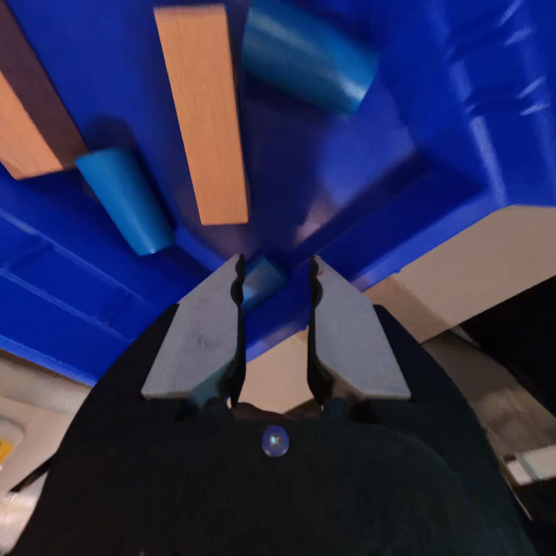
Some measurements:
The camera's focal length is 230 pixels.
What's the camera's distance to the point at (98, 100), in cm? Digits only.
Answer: 13.4
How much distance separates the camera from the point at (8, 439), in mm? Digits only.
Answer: 318
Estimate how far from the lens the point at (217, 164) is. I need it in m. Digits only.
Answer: 0.126
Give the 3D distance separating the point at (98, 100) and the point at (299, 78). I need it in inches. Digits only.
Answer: 4.6
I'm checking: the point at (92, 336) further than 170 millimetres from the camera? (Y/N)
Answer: N
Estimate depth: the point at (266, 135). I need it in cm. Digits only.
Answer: 14.6
